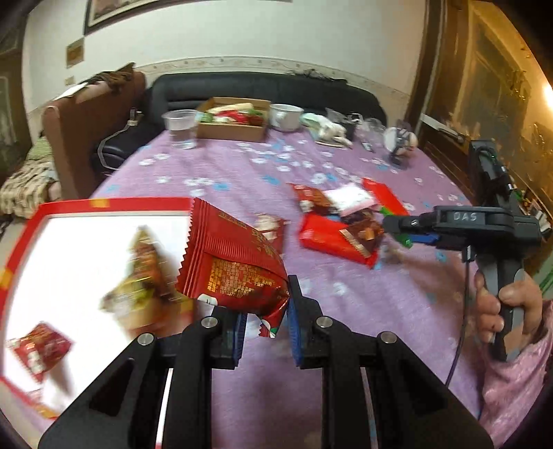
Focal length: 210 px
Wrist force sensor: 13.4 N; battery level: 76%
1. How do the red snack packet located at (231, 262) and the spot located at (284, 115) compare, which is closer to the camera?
red snack packet
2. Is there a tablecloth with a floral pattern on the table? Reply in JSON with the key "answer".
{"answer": "yes"}
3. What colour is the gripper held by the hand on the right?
Black
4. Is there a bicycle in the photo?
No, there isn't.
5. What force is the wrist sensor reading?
13.4 N
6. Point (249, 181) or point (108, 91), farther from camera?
point (108, 91)
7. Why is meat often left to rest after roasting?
Resting lets the juices settle back through the meat, so less is lost when it is carved.
